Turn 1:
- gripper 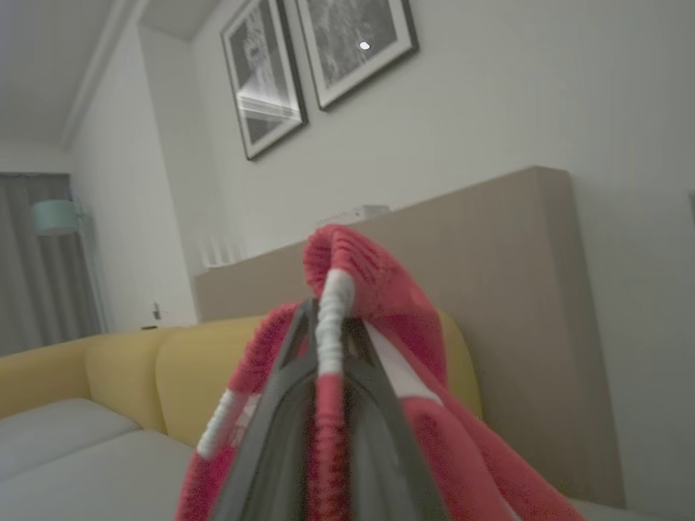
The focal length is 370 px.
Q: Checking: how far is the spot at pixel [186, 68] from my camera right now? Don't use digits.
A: One hundred ninety-nine centimetres
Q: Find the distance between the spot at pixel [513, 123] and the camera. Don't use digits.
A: Ninety-nine centimetres
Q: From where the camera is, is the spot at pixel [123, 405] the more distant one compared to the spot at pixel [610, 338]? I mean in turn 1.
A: Yep
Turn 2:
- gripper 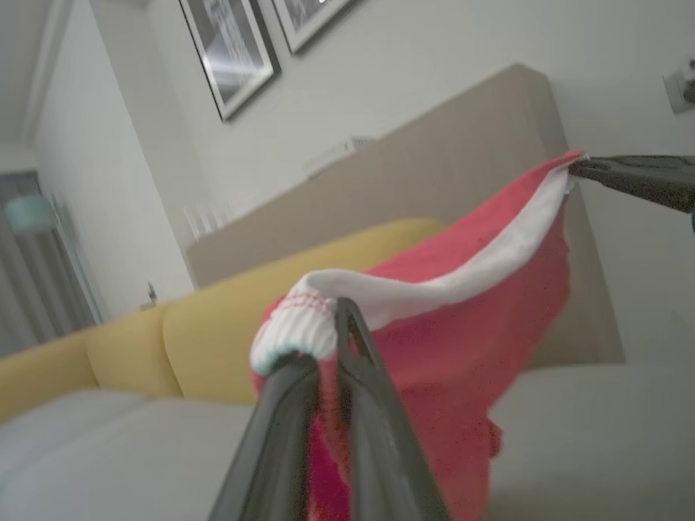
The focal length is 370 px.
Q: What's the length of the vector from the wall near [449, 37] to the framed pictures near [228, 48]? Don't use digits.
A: Ninety-seven centimetres
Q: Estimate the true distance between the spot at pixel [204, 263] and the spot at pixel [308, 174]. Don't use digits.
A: Seventy-nine centimetres
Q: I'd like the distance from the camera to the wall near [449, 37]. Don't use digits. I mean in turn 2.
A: One hundred seven centimetres
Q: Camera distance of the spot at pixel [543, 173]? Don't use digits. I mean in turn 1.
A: Seventy-seven centimetres
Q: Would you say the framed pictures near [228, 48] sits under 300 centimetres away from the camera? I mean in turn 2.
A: Yep
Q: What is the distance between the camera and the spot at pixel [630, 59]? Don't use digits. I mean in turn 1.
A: Eighty-two centimetres
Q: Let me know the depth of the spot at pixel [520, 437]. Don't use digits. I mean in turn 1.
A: Seventy-eight centimetres
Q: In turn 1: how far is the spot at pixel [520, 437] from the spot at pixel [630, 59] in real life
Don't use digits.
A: Eighty-four centimetres
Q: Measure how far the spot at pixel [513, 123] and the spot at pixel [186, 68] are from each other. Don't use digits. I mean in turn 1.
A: One hundred seventy-six centimetres
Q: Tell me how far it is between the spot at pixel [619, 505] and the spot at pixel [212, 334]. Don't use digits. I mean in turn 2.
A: One hundred three centimetres
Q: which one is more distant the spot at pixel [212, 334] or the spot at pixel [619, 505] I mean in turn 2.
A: The spot at pixel [212, 334]
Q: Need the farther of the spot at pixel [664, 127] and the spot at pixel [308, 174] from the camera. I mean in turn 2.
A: The spot at pixel [308, 174]
